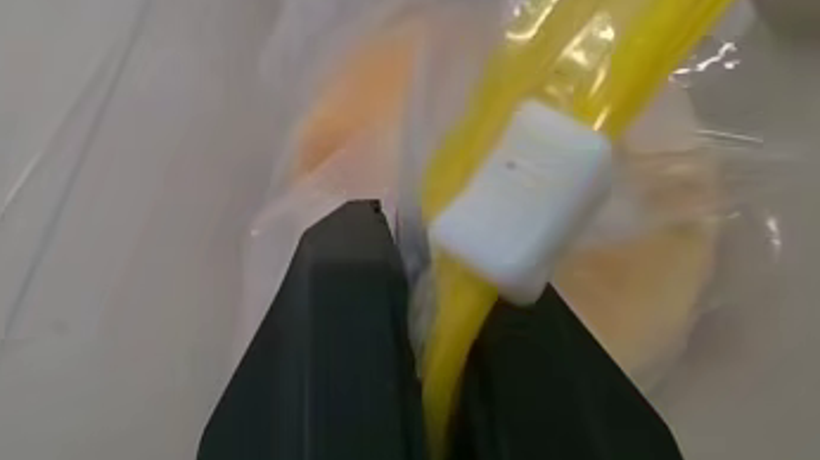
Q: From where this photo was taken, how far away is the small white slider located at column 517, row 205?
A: 6.6 cm
